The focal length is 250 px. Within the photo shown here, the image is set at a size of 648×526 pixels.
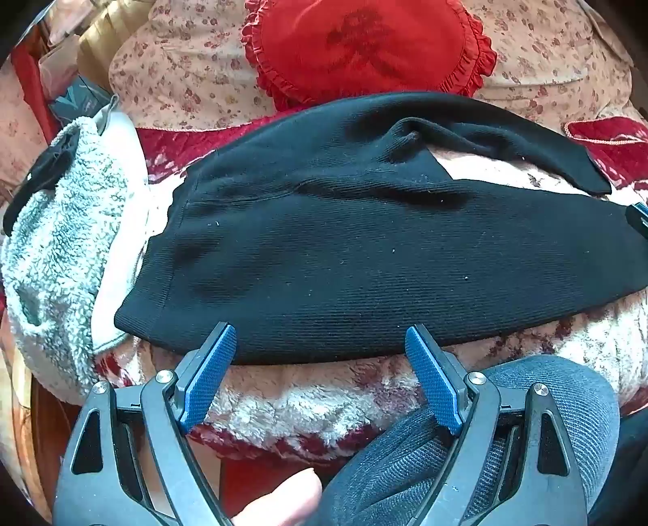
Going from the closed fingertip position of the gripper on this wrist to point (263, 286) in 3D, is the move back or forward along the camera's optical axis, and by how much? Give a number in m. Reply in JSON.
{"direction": "forward", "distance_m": 0.027}

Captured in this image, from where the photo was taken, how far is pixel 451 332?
0.397 ft

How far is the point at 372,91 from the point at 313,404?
1.313 feet

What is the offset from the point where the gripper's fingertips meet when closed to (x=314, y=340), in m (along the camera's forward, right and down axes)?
(0.005, -0.003, 0.007)

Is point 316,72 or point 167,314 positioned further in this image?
point 316,72

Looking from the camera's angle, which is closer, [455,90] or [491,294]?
[491,294]

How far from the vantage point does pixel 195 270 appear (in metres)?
0.172

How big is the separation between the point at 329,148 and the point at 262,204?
0.249 ft

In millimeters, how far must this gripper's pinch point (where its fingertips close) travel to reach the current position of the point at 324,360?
21

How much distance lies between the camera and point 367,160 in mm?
190

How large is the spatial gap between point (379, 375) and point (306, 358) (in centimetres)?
4.6

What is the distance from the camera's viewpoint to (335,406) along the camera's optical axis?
14.3 cm

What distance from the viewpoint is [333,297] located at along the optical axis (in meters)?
0.144

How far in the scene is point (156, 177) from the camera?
1.111 ft

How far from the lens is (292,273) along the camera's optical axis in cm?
15.7

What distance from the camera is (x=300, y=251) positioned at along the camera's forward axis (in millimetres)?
162

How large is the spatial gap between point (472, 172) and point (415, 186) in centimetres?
8.3

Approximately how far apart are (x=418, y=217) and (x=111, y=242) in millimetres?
355

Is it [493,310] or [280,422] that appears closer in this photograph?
[493,310]

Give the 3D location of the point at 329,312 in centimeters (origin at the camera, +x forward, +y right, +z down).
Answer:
(14.1, 0.5, 2.7)

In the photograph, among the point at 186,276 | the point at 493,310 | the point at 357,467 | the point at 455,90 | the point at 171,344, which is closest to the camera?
the point at 357,467

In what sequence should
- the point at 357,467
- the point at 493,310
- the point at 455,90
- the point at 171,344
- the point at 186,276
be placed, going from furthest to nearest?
the point at 455,90 > the point at 186,276 > the point at 171,344 > the point at 493,310 > the point at 357,467

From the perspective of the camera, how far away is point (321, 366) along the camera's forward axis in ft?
0.483

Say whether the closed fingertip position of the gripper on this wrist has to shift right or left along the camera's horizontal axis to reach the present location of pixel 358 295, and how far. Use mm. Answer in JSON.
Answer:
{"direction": "right", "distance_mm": 22}

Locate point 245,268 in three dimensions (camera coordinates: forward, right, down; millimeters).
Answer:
(165, -51, 2)

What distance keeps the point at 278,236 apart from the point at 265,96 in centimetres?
40.9

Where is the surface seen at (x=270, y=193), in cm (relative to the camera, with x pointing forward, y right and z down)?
(19.3, -4.0, -5.8)
